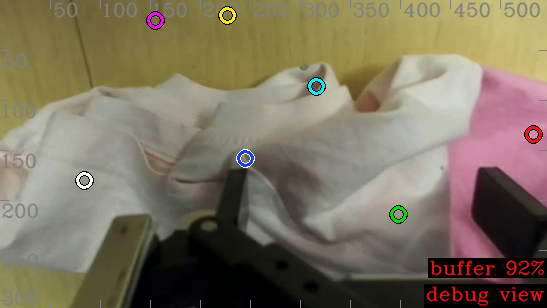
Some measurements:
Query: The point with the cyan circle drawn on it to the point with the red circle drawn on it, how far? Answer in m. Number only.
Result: 0.110
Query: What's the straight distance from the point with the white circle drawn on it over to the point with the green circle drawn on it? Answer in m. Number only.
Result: 0.127
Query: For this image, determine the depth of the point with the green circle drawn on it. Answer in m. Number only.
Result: 0.160
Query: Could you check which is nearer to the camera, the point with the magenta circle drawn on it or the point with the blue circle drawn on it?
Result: point with the blue circle drawn on it
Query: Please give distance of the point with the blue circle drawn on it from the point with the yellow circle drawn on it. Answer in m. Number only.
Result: 0.078
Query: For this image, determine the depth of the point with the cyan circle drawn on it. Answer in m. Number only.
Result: 0.191
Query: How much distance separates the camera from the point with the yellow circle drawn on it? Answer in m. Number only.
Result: 0.198
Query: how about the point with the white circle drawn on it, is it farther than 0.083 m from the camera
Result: yes
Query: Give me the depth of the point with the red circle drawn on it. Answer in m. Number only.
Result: 0.200
